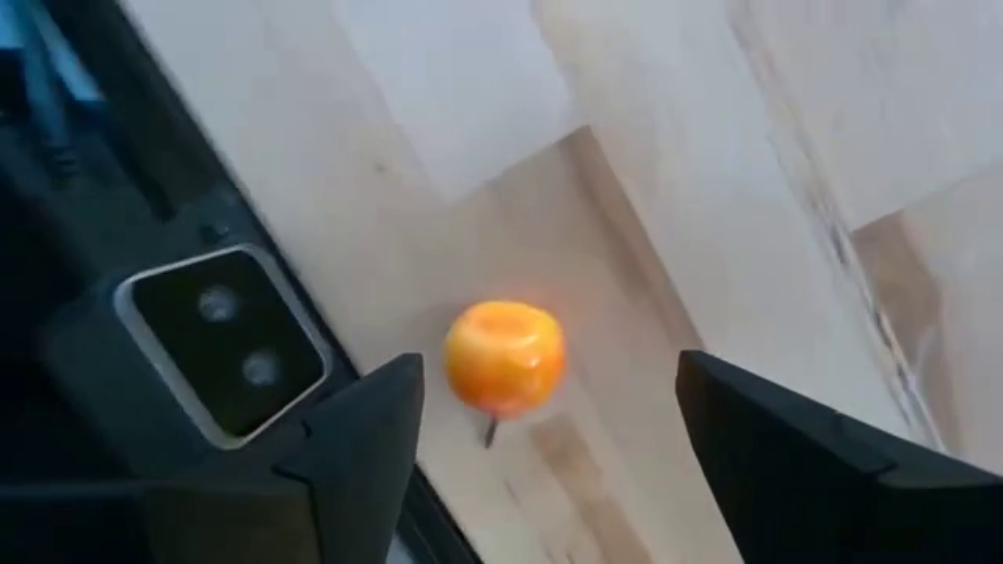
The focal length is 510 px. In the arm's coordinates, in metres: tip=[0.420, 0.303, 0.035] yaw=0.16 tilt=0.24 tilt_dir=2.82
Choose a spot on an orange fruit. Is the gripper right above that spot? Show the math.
Orange fruit: at (505, 356)
Where the gripper would land: (569, 340)
Error right in the image ≈ -0.013 m
Error up in the image ≈ -0.001 m
Image right, in the arm's axes = (cos(yaw), sin(yaw)) = (cos(0.16), sin(0.16)) = (0.987, 0.159)
Image up, in the arm's axes = (-sin(yaw), cos(yaw)) = (-0.159, 0.987)
Move = error right × image right + error up × image up = -0.013 × (0.987, 0.159) + (-0.001) × (-0.159, 0.987) = (-0.013, -0.003) m
Target = tip + move = (0.420, 0.303) + (-0.013, -0.003) = (0.407, 0.300) m
Distance to move = √((-0.013)² + (-0.003)²) = 0.013 m
Lined up (within 0.02 m)? 0.013 < 0.02, so yes
